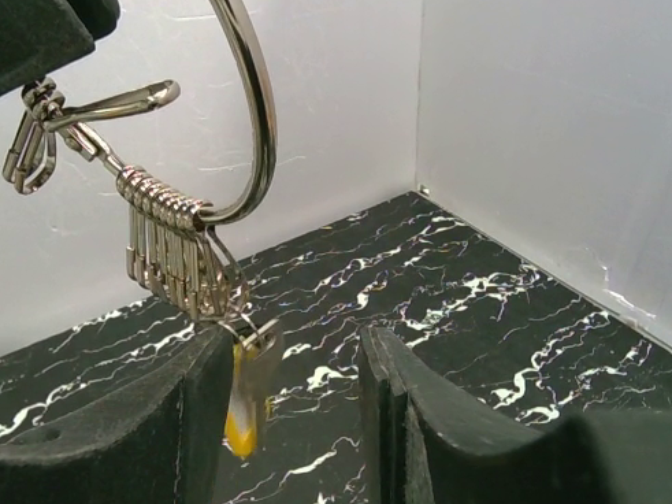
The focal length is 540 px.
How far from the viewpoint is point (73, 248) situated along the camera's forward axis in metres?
0.678

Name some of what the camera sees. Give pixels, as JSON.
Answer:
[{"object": "ring", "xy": [259, 92]}, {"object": "brass-yellow key", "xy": [244, 399]}]

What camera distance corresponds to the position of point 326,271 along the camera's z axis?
2.481ft

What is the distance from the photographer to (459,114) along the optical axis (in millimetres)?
813

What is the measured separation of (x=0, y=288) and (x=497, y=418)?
28.35 inches

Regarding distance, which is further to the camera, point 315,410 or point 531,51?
point 531,51

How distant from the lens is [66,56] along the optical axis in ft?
0.381

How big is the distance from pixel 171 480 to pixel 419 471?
4.1cm

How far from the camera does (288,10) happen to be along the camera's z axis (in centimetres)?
68.5

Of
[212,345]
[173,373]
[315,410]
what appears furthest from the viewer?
[315,410]

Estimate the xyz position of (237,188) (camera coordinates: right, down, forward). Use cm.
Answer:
(-14.0, -9.0, 76.9)

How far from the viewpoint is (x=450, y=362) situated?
61.3 centimetres

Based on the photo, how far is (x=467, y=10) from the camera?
2.404ft

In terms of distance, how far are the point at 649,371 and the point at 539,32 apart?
0.414 meters

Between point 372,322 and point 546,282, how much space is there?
24.4cm

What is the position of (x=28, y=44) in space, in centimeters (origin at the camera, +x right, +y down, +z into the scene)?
(-6.7, -4.5, 11.6)

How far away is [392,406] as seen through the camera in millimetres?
98

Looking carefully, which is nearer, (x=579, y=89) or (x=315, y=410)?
(x=315, y=410)
